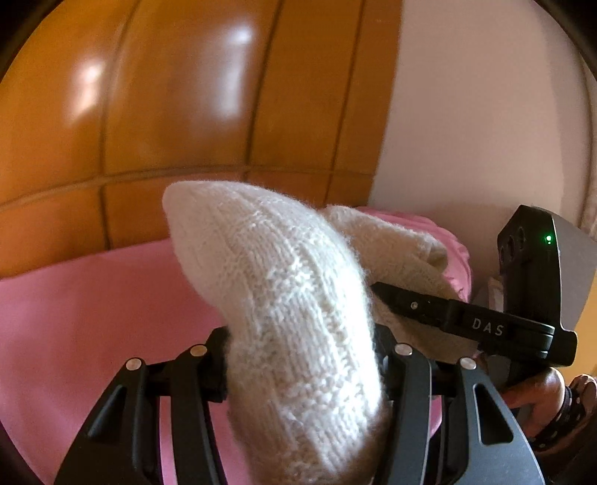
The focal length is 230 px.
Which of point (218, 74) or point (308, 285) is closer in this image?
point (308, 285)

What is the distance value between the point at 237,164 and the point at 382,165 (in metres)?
0.851

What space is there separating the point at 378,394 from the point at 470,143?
3.807 ft

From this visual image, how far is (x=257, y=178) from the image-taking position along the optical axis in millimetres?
630

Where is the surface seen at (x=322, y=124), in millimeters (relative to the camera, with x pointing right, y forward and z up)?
(83, 716, 431)

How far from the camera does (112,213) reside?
0.373m

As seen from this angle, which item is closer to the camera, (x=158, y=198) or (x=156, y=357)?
(x=156, y=357)

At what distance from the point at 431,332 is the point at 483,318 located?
4.4 centimetres

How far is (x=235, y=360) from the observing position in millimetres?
71

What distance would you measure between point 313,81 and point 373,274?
702mm

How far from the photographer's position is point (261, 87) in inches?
19.37

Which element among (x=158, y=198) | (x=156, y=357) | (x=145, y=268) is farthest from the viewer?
(x=158, y=198)

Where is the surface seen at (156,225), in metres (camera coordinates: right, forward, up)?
(-0.334, 0.467, 0.056)

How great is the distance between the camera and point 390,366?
7.5cm

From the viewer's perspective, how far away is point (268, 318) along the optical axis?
0.073 metres

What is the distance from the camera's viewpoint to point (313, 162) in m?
0.770

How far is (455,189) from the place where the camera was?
87.2 cm

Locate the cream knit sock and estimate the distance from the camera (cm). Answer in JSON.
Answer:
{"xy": [299, 299], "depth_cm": 7.5}
